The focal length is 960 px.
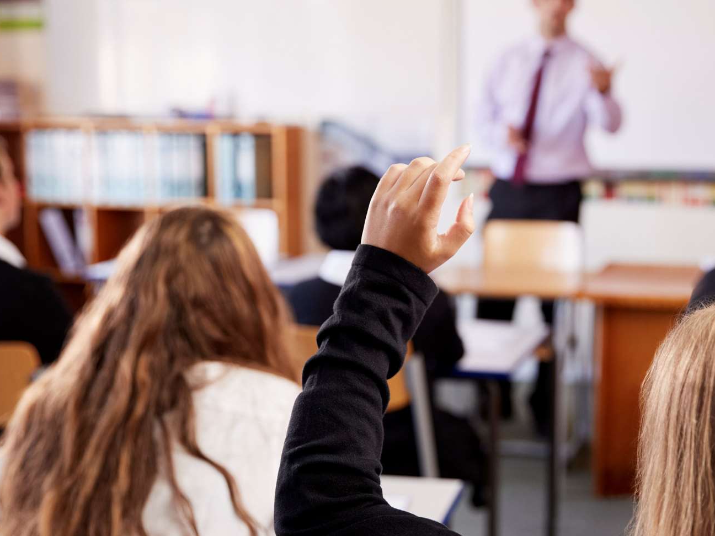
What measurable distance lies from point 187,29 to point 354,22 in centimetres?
97

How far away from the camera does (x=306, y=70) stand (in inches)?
209

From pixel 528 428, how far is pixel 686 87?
197cm

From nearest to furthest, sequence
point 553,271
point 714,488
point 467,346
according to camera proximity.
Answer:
point 714,488 < point 467,346 < point 553,271

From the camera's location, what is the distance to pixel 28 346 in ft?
8.06

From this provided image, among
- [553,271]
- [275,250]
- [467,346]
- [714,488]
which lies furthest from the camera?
[275,250]

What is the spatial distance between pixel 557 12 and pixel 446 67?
647mm

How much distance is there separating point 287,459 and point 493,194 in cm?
401

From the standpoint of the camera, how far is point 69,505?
138 cm

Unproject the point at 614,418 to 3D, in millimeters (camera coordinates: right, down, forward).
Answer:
(919, 540, 3401)

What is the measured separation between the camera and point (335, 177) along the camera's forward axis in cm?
259

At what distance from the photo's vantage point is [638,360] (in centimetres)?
332

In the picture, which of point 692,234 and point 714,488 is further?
point 692,234

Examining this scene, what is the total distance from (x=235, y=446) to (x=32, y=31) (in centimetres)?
492

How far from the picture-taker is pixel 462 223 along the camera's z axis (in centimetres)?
74

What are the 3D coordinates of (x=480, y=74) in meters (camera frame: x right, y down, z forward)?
(0.66, -1.04, 5.15)

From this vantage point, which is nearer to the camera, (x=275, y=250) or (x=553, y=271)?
(x=553, y=271)

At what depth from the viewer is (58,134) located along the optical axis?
5377 mm

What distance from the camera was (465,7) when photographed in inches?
202

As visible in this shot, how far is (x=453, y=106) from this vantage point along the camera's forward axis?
5201 millimetres

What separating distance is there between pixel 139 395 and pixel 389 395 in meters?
0.69

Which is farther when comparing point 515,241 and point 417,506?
point 515,241

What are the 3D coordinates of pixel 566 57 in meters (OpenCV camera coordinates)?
(1.06, -1.07, 4.86)
